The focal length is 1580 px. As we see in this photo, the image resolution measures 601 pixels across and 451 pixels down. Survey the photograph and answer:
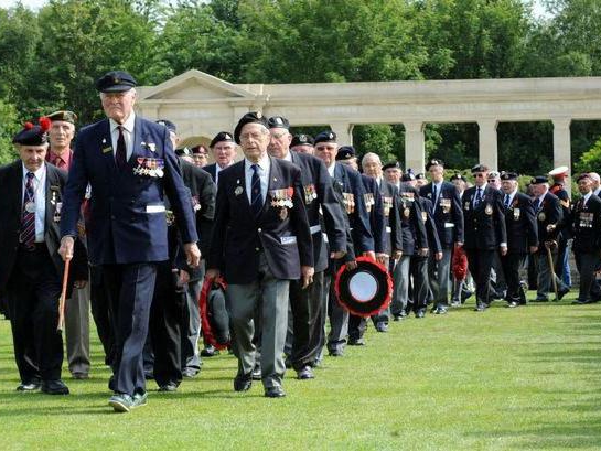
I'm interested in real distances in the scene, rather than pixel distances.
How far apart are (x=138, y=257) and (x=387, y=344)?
652 centimetres

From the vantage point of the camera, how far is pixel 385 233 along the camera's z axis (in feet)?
55.8

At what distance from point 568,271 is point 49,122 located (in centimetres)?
1768

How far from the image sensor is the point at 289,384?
12.7 metres

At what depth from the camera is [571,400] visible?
1123 centimetres

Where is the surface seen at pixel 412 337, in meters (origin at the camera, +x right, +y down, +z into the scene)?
(1.28, 1.28, 17.99)

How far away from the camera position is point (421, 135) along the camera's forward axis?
223 feet

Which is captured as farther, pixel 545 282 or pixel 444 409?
pixel 545 282

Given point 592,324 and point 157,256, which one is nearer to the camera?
point 157,256

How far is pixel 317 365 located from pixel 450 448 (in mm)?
5308

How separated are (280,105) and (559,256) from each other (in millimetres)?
42575

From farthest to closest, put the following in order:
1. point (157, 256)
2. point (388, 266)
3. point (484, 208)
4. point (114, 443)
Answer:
point (484, 208) > point (388, 266) > point (157, 256) > point (114, 443)

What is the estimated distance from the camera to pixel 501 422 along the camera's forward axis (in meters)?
9.99

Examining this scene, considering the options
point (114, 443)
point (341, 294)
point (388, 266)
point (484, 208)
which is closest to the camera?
point (114, 443)

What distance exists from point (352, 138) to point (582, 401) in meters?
64.0

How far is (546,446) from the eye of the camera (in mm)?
9014

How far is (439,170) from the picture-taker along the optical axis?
24.9 m

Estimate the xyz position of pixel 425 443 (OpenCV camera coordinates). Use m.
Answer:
(0.71, 1.25, 9.07)

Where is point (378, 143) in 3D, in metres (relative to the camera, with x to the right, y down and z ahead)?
(3.89, -4.05, 78.64)

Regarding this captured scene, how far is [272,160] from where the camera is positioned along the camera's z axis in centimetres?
1220

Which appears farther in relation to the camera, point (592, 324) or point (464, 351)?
point (592, 324)

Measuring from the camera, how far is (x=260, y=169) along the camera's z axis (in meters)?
12.1

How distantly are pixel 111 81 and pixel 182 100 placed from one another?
59851 millimetres
